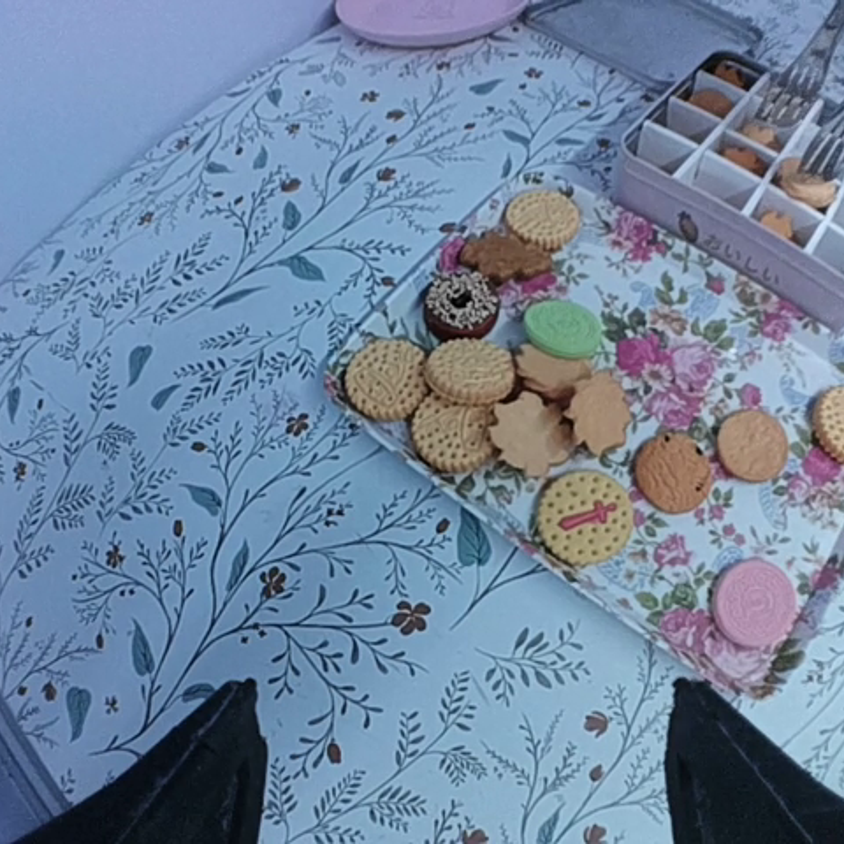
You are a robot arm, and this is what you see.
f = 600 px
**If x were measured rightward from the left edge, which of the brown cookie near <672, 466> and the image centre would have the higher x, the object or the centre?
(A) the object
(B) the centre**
(A) the object

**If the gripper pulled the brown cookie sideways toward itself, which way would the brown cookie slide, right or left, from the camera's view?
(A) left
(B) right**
(A) left

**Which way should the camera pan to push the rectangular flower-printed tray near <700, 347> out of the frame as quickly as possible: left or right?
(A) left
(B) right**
(A) left

